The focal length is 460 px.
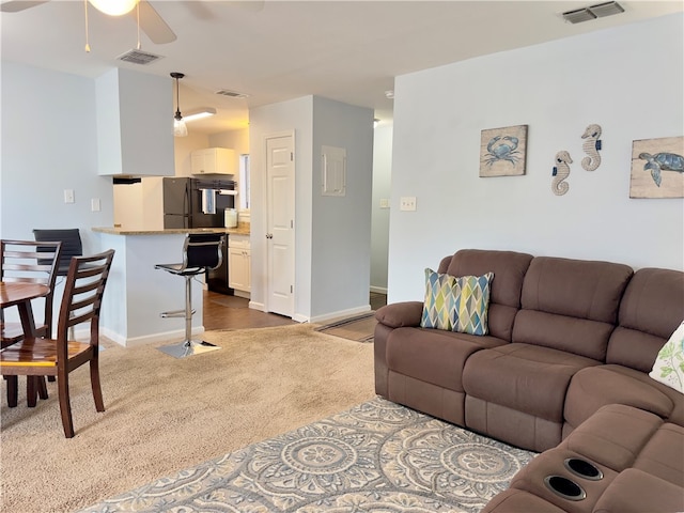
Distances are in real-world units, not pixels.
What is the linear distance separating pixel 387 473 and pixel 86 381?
2268 mm

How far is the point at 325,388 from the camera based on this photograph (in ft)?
10.6

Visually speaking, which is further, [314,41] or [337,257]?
[337,257]

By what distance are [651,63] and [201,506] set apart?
3.42 meters

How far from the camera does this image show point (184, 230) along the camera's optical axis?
4352 mm

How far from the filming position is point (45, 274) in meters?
4.16

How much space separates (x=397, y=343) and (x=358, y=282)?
2.70 metres

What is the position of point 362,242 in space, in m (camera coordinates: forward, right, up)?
(5.54, 0.25, 0.17)

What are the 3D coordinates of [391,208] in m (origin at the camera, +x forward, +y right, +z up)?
(4.23, 0.45, 0.44)

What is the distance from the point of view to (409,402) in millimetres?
2859

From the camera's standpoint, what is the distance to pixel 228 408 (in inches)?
113

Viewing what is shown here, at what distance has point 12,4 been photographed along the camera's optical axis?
2.21 metres

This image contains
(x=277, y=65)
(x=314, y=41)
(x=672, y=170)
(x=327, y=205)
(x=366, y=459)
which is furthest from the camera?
(x=327, y=205)

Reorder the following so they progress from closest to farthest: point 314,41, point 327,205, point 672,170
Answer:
point 672,170
point 314,41
point 327,205

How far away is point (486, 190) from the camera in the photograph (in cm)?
359

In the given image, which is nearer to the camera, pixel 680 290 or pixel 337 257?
pixel 680 290

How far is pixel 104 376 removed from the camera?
3338 millimetres

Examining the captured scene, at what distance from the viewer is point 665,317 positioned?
2.35 metres

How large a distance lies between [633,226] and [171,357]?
3492 millimetres

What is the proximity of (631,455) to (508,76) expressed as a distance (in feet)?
9.01

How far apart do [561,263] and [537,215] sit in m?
0.58

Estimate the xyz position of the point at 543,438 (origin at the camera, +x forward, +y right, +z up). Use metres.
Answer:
(2.29, 1.00, -0.90)

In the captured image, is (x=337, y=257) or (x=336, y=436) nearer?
(x=336, y=436)
